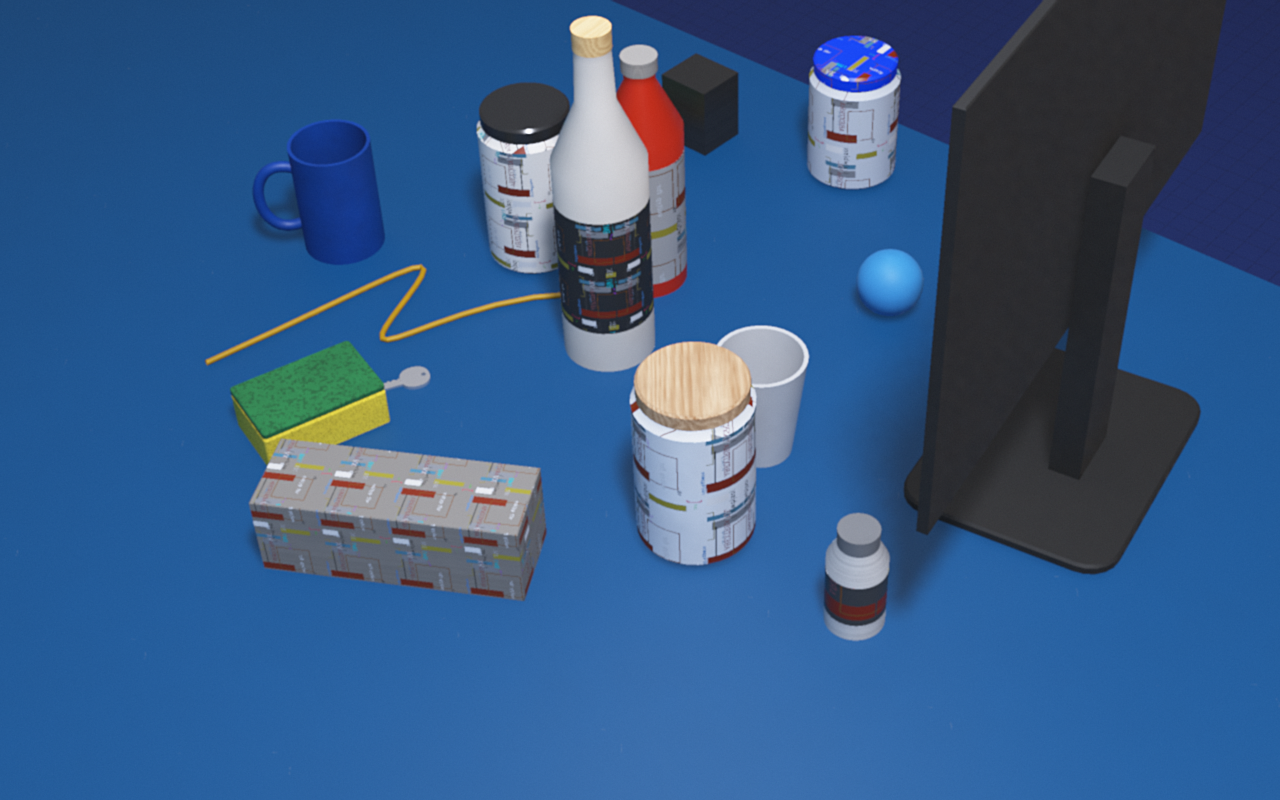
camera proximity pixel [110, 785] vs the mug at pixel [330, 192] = Pixel [110, 785]
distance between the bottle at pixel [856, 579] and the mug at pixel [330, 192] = 0.61m
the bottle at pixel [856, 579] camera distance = 1.31m
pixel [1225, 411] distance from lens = 1.51m
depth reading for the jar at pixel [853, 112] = 1.69m
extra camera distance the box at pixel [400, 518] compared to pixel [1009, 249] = 0.19m
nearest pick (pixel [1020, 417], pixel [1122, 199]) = Pixel [1122, 199]
